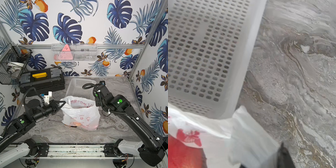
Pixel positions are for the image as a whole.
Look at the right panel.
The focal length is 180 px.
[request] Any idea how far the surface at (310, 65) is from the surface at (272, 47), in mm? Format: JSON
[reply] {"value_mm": 98}
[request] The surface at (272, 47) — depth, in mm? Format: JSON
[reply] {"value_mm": 428}
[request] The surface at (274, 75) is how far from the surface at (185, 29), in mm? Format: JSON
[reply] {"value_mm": 228}
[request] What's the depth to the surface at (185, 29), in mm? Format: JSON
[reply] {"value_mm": 431}
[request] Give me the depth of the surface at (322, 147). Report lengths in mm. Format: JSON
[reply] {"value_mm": 389}
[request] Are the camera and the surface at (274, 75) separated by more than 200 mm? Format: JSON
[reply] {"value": true}
